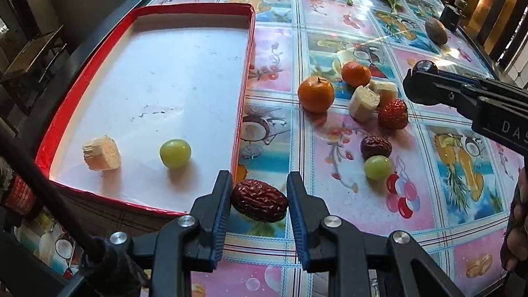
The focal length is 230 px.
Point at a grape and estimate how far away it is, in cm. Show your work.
Pixel: (175, 152)
Edge pixels: (169, 140), (182, 166)
Apparent size = √((182 − 169)² + (166 − 140)²) = 29 px
True size ≈ 2.3 cm
Distance from the camera = focal length × true size / apparent size = 230 × 2.3 / 29 = 18.2 cm
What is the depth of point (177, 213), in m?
0.131
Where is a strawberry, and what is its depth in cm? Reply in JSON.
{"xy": [392, 117], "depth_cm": 20.4}
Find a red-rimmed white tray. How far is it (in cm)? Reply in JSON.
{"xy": [167, 74], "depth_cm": 25.0}
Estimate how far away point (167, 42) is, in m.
0.290
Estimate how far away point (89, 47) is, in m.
0.290
